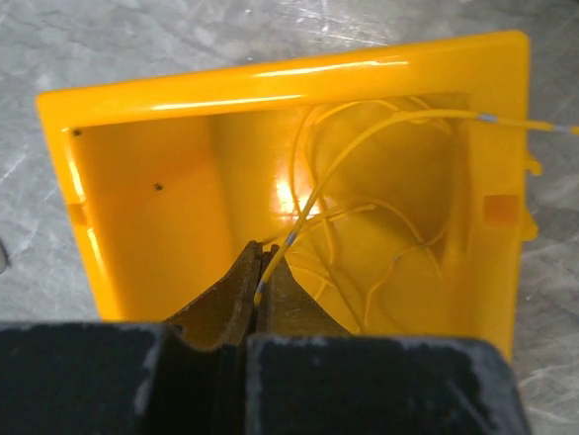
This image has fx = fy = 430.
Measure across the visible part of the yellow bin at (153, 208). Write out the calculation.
Actual size ~ 11.9 cm
Edge pixels: (79, 250), (526, 194)
Size in the image = sqrt((526 - 79)**2 + (250 - 194)**2) = 450 px
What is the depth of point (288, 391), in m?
0.031
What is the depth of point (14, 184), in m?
0.237
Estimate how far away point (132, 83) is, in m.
0.104
